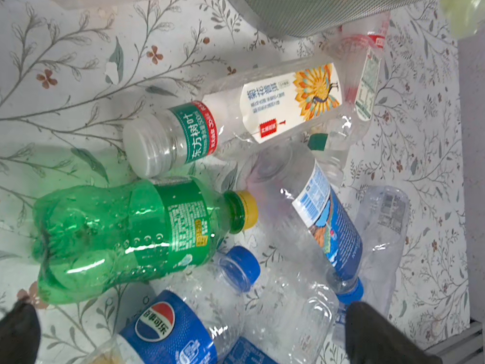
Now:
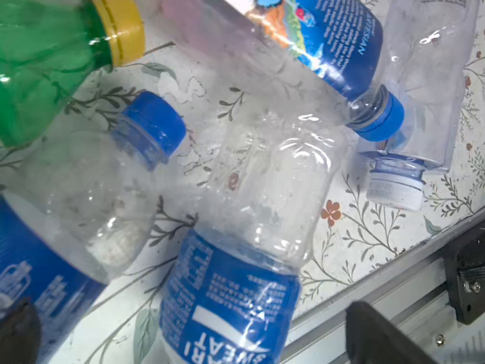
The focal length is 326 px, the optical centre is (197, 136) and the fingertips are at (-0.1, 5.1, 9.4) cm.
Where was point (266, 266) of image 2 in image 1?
out of view
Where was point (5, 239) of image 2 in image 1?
[187, 322]
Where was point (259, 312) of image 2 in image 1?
out of view
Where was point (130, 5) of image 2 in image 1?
[256, 204]
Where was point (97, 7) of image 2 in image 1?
[241, 200]
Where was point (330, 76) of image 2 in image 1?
[337, 266]
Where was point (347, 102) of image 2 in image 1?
[341, 281]
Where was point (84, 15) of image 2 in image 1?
[230, 202]
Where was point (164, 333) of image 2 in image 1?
out of view
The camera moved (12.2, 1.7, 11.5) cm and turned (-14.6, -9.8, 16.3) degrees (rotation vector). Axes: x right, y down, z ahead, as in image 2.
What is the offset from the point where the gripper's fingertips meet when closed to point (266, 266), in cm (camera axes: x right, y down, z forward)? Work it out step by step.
In image 1: out of view, so can't triangulate
Depth by eye ≈ 14.5 cm
Right of the camera ≈ 3.1 cm
Down from the camera ≈ 5.5 cm
From the fingertips = (right, down, depth) - fingertips = (3.1, 5.5, 14.5) - (-0.1, 5.1, 9.4) = (3.2, 0.4, 5.1) cm
Would the fingertips close on that exact spot? no
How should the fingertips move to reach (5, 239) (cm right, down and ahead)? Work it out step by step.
In image 1: (187, 322)
Lens distortion: small
Without the rotation = (187, 322) rotated by (14.6, 9.8, -16.3) degrees = (278, 216)
Shift in x = 278 - 5 = 273 px
Pixels from centre = 278 - 197 = 81 px
Depth = (focal length * move right - pixels from centre * move ahead) / shift = (326 * 12.2 - 81 * 11.5) / 273 = (3977.2 - 931.5) / 273 = 3045.7 / 273 = 11.2 cm
Right of the camera ≈ -6.6 cm
Down from the camera ≈ 3.3 cm
From the fingertips = (right, down, depth) - fingertips = (-6.6, 3.3, 11.2) - (-0.1, 5.1, 9.4) = (-6.5, -1.8, 1.8) cm
Would the fingertips close on that exact spot? no
